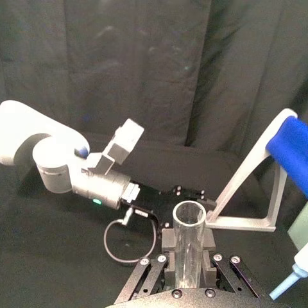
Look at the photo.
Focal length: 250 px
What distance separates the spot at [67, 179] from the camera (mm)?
412 mm

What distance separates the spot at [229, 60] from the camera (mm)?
713 mm

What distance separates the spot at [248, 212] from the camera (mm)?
607 mm

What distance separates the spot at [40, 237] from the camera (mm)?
455 mm

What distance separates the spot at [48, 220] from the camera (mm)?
489 mm

